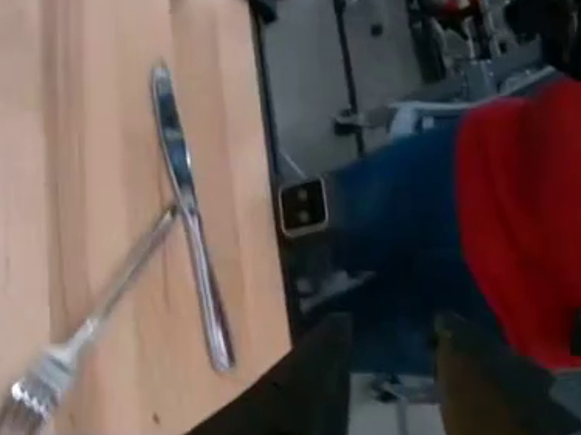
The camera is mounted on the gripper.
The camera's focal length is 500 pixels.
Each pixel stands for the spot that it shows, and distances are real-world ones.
The estimated distance from pixel (59,296) to pixel (415,429) is 194 cm.
From the camera, pixel (415,5) is more distant than pixel (253,82) by 273 cm.
The distance from the camera to pixel (261,271) is 40 cm.
Seen from the camera, pixel (415,429) lies at a depth of 193 cm.
